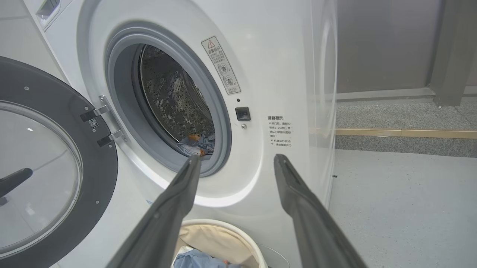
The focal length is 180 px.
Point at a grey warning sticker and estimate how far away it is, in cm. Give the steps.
Location: (211, 45)
Opposite edges: (208, 38), (236, 92)
Size in pixels = √((236 − 208)² + (92 − 38)²) = 61 px
Real size ≈ 8.3 cm
Distance = focal length × real size ÷ size in pixels = 180 × 8.3 ÷ 61 = 24.5 cm
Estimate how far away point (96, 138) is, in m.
0.467
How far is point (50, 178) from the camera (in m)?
0.386
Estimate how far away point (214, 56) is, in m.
0.263
